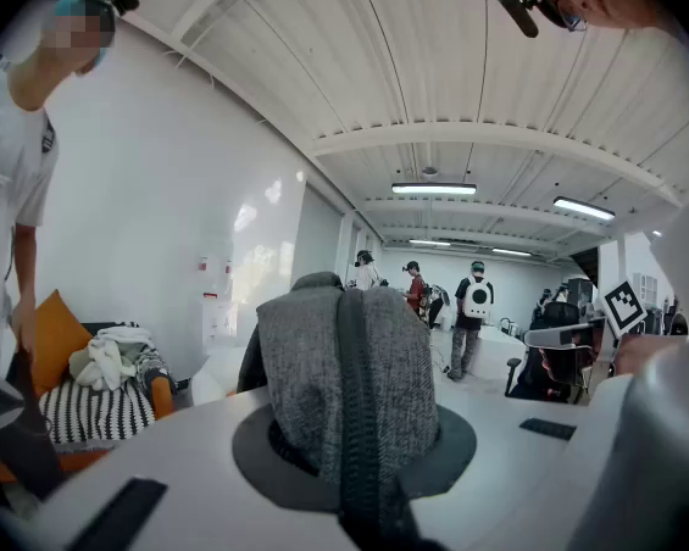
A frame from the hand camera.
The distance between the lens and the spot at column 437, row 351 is 320.5 cm.
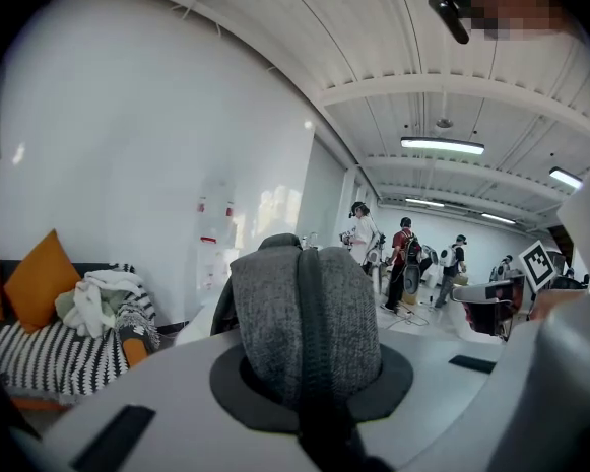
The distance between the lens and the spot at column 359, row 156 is 286.8 cm.
